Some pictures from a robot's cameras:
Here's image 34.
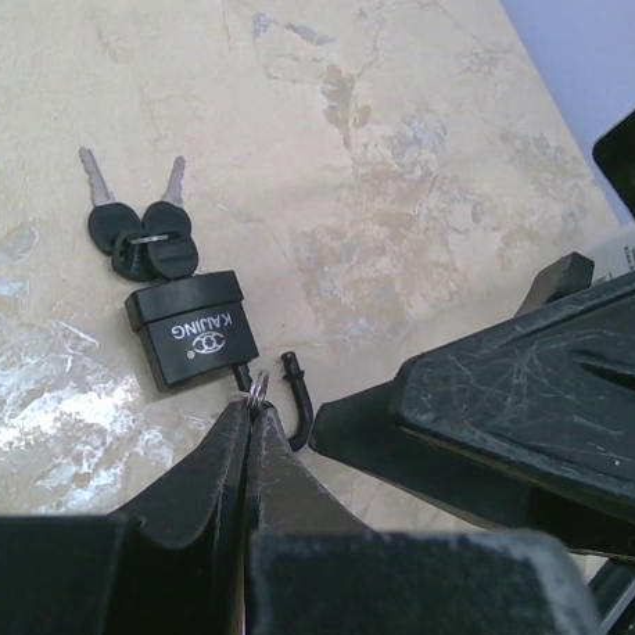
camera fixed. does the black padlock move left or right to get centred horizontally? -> right
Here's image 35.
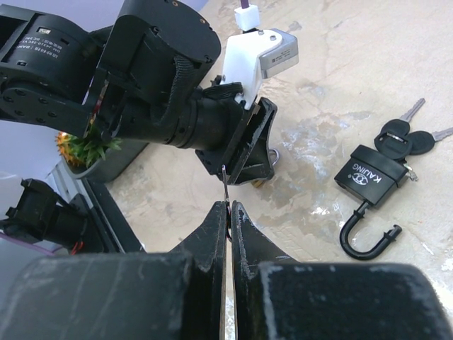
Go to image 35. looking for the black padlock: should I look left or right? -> right
